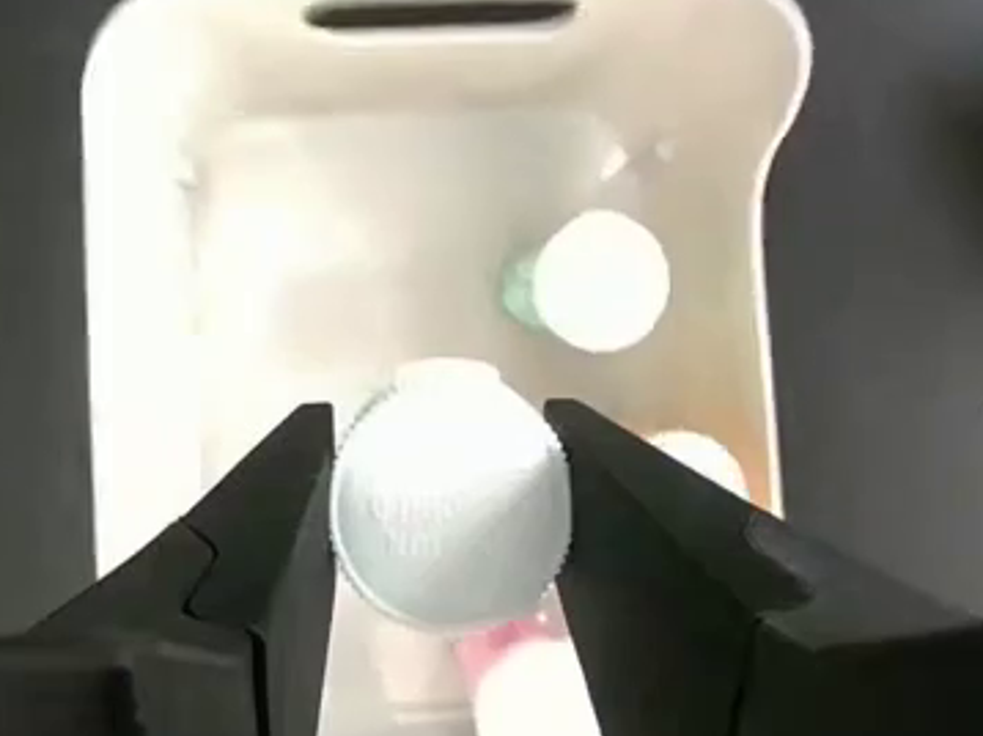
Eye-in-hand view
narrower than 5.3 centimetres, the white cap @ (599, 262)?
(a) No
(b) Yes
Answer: b
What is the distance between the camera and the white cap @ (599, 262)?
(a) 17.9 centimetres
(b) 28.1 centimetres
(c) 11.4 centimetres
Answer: a
